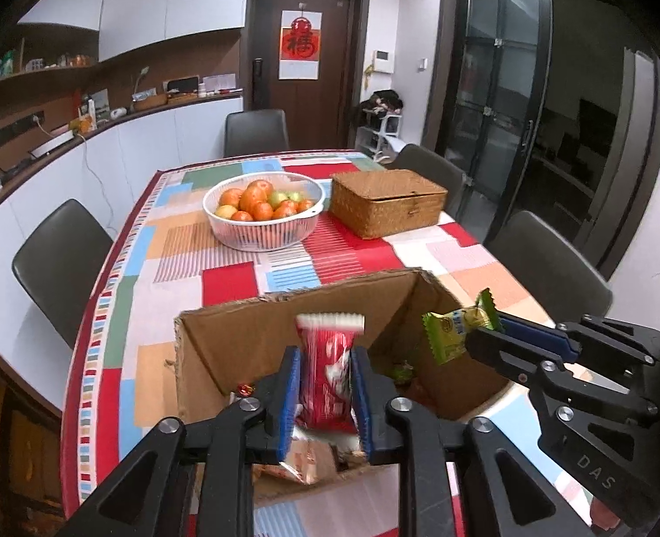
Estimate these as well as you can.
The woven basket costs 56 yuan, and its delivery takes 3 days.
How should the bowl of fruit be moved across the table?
Keep the bowl level and move it slowly so that no fruit rolls out.
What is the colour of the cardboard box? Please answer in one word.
Brown
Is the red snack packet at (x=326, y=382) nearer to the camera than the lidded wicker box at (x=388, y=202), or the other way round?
red snack packet
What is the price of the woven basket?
The woven basket costs 56 yuan.
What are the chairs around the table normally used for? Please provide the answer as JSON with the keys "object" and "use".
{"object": "chair", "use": "sitting"}
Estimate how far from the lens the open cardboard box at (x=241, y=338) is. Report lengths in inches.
8.8
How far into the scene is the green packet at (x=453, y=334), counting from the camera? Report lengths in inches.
5.4
